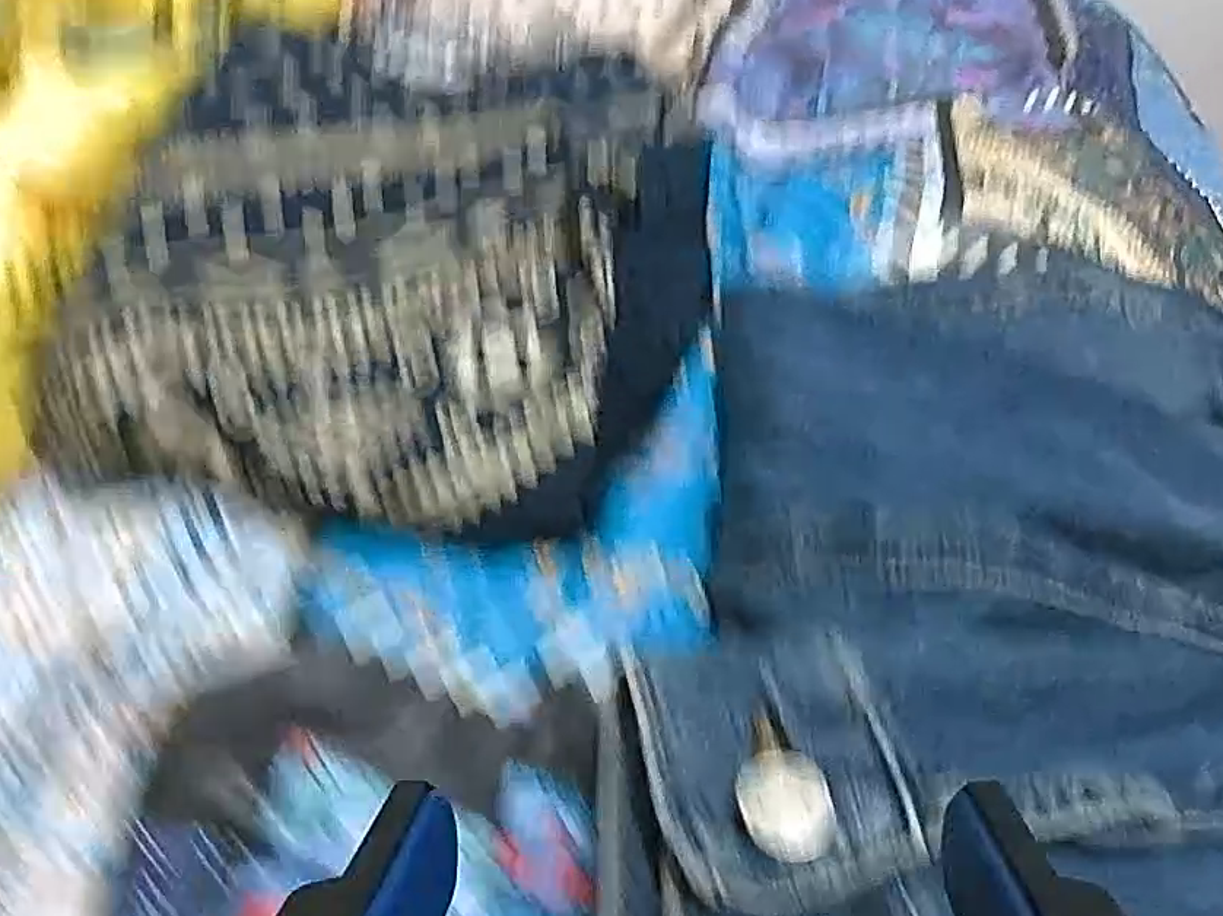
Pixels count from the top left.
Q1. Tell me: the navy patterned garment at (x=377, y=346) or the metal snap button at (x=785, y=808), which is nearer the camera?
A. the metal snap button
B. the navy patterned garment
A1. A

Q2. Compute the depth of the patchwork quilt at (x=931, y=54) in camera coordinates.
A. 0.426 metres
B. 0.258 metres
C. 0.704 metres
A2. A

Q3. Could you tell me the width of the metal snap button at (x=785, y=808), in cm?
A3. 2.3 centimetres.

